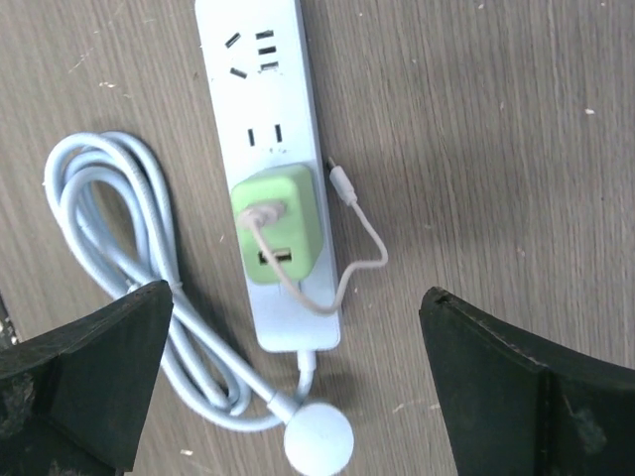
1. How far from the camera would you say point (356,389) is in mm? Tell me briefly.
Around 252 mm.
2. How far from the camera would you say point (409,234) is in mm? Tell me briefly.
Around 224 mm.
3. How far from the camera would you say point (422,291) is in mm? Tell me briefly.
Around 231 mm.
